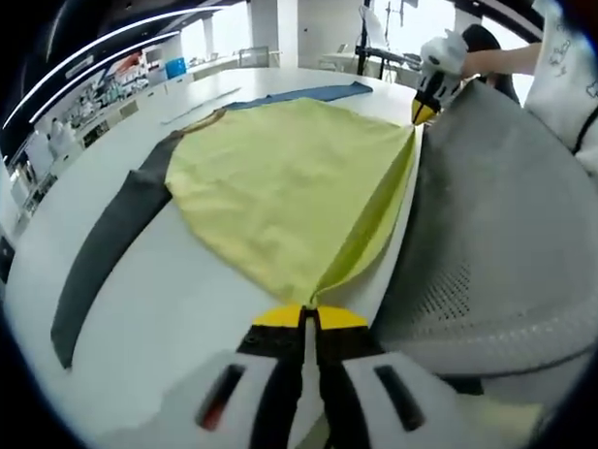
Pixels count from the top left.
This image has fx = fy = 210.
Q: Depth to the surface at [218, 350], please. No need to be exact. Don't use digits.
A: Twelve centimetres
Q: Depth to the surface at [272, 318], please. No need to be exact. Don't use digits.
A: Ten centimetres
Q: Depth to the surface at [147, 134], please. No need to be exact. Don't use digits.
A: Thirty-nine centimetres
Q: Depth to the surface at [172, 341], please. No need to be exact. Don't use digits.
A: Twelve centimetres
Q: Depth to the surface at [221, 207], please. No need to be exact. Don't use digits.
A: Twenty centimetres
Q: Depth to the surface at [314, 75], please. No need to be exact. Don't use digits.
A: Sixty-five centimetres
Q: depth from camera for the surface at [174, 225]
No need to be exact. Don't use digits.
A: Twenty centimetres
